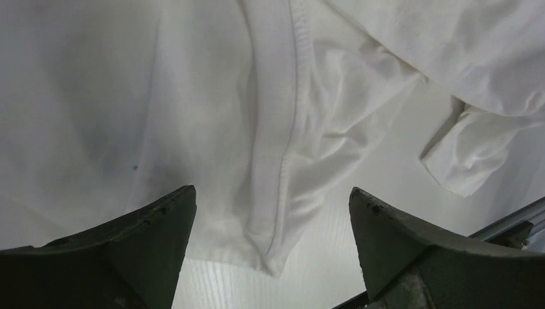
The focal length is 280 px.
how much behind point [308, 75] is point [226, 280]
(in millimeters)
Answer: 31 millimeters
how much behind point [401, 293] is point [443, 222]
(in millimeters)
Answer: 232 millimeters
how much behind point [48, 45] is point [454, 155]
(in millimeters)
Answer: 166 millimeters
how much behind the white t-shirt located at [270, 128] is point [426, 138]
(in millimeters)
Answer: 76 millimeters
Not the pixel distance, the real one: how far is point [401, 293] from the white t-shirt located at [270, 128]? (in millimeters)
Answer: 108 millimeters
